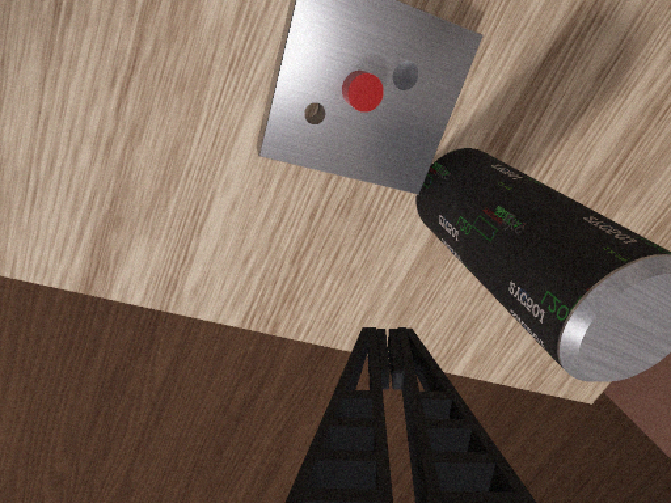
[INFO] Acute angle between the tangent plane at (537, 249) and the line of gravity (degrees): 0
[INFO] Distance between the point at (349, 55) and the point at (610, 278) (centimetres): 13.7
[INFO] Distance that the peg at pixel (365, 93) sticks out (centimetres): 1.2
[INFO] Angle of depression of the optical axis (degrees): 59
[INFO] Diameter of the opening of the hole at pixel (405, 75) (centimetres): 1.3
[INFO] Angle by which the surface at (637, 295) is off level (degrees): 0
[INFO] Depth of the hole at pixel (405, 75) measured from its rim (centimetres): 1.5
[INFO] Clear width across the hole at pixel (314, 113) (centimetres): 1.0
